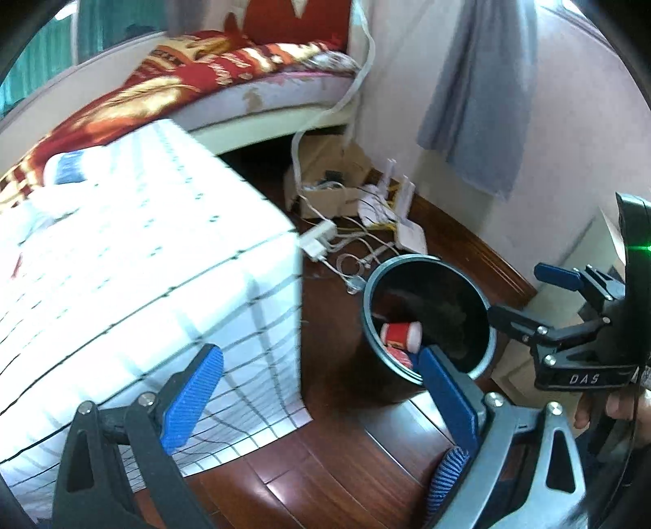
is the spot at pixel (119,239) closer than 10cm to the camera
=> no
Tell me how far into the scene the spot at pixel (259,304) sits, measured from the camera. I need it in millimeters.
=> about 165mm
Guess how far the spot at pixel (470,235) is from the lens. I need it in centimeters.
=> about 75.5cm
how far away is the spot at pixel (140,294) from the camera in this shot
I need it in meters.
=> about 0.119m
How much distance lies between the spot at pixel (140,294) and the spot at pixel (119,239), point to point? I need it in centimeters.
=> about 7.2cm
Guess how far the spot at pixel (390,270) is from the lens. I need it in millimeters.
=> about 410mm
